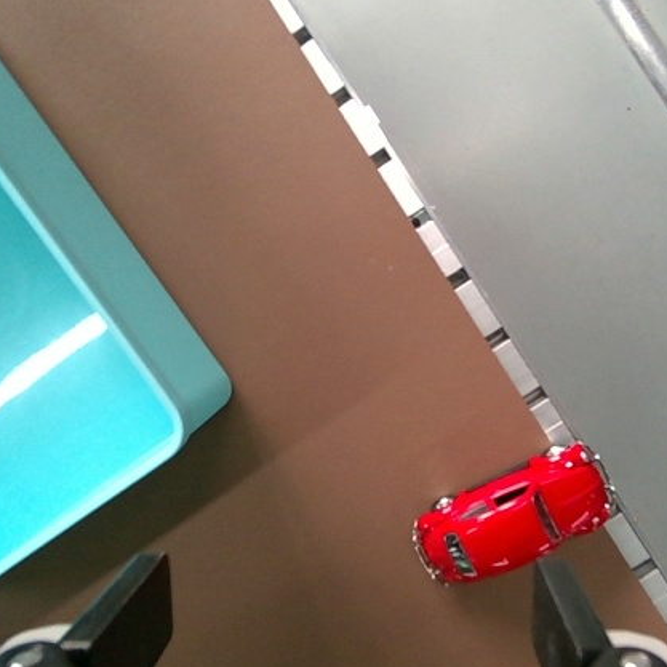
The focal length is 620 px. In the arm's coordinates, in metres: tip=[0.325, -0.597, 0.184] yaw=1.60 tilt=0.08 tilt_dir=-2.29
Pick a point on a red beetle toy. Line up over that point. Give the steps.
Red beetle toy: at (515, 514)
Spot straight below the gripper: (397, 429)
Error right in the picture ~ 0.063 m
Error up in the picture ~ -0.038 m
Picture right, in the arm's axes = (cos(yaw), sin(yaw)) = (cos(1.60), sin(1.60)) = (-0.029, 1.000)
Picture up, in the arm's axes = (-sin(yaw), cos(yaw)) = (-1.000, -0.029)
Move = error right * picture right + error up * picture up = 0.063 * (-0.029, 1.000) + (-0.038) * (-1.000, -0.029) = (0.036, 0.064) m
Target = tip + move = (0.325, -0.597) + (0.036, 0.064) = (0.361, -0.533) m
Distance to move = sqrt(0.036**2 + 0.064**2) = 0.073 m
Already lined up (within 0.02 m)? 0.073 >= 0.02, so no
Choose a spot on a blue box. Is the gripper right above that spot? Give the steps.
Blue box: at (125, 303)
Spot straight below the gripper: (397, 429)
Error right in the picture ~ -0.119 m
Error up in the picture ~ 0.075 m
Picture right, in the arm's axes = (cos(yaw), sin(yaw)) = (cos(1.60), sin(1.60)) = (-0.029, 1.000)
Picture up, in the arm's axes = (-sin(yaw), cos(yaw)) = (-1.000, -0.029)
Move = error right * picture right + error up * picture up = -0.119 * (-0.029, 1.000) + 0.075 * (-1.000, -0.029) = (-0.072, -0.121) m
Target = tip + move = (0.325, -0.597) + (-0.072, -0.121) = (0.253, -0.718) m
Distance to move = sqrt((-0.072)**2 + (-0.121)**2) = 0.141 m
Lined up (within 0.02 m)? 0.141 >= 0.02, so no
